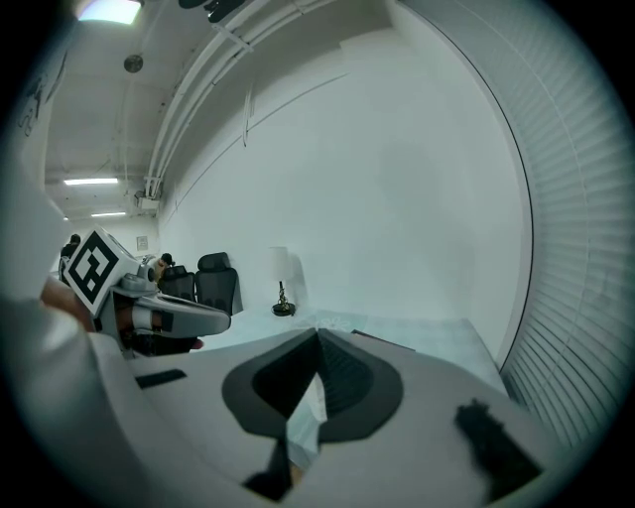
Taking depth into account, pixel (187, 186) and pixel (230, 229) are 164.3 cm apart.
In this photo, of pixel (431, 230) and pixel (228, 252), the one closer to the camera is pixel (431, 230).
For pixel (358, 205) versus pixel (230, 229), closer to the camera is pixel (358, 205).
The estimated depth of pixel (412, 134) from the camera is 49.7 cm.
The camera is separated from pixel (187, 186) by 176.5 cm.
Pixel (429, 220) lies at roughly 52.9 cm from the camera.
